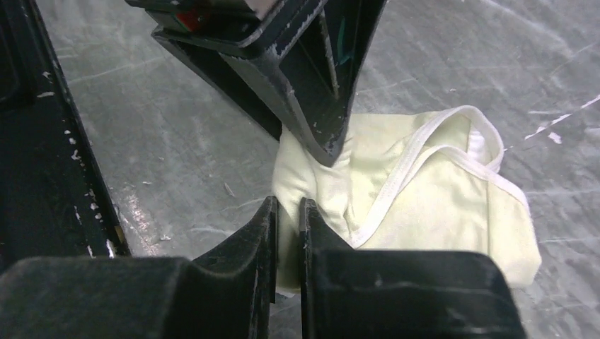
(1) Camera-to-spot at pixel (566, 180) range (centimetres)?
Solution: Its depth is about 18.9 centimeters.
(2) Checking: how far is the underwear located at (431, 212) from my camera right now (centimetres)?
Solution: I'd say 16.4 centimeters.
(3) Camera-to-spot at pixel (215, 63) range (centimetres)?
Solution: The depth is 12.8 centimeters.
(4) Please report the distance between the lens and the spot at pixel (571, 34). Answer in centimetres.
Solution: About 22.3 centimeters from the camera.
(5) Depth of the spot at pixel (183, 102) from the viewer (centimetres)?
Solution: Roughly 17.4 centimeters.
